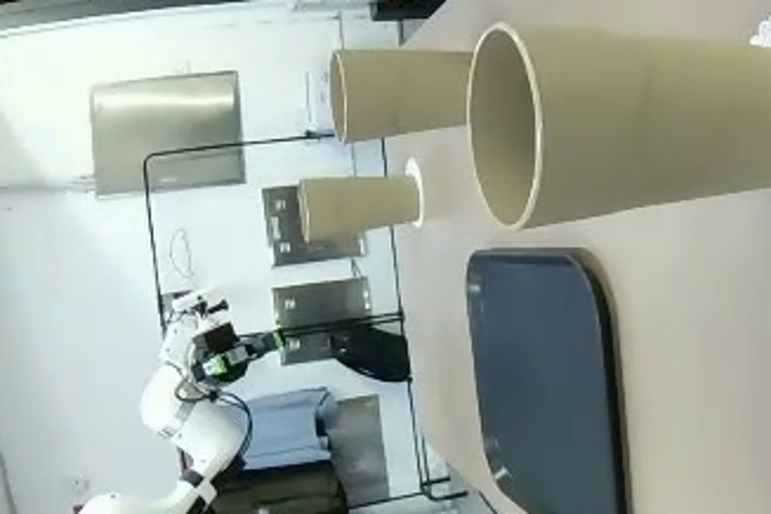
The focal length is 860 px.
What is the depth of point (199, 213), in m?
4.278
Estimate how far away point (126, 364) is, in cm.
421.1
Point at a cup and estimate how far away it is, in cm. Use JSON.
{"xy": [588, 121], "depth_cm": 31.5}
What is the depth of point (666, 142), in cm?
33.3
